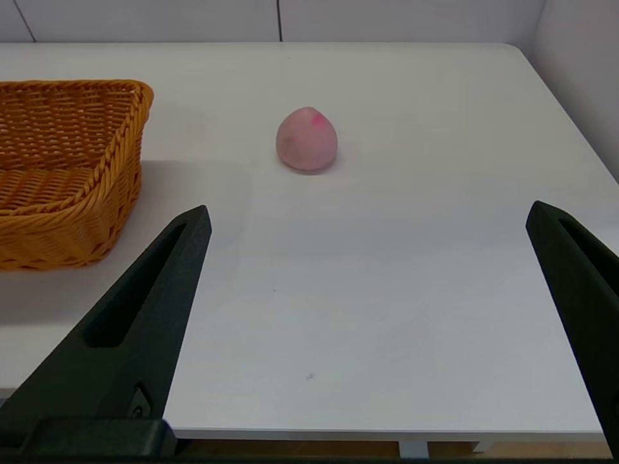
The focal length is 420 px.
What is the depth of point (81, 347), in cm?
7.4
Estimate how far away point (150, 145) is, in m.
0.443
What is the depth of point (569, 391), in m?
0.250
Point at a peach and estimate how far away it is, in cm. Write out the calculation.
Position in the image: (306, 140)
Edges: (307, 107), (307, 174)
Size in pixels = 174 − 107 = 67 px
True size ≈ 6.6 cm
Distance from the camera = focal length × true size / size in pixels = 420 × 6.6 / 67 = 41.4 cm
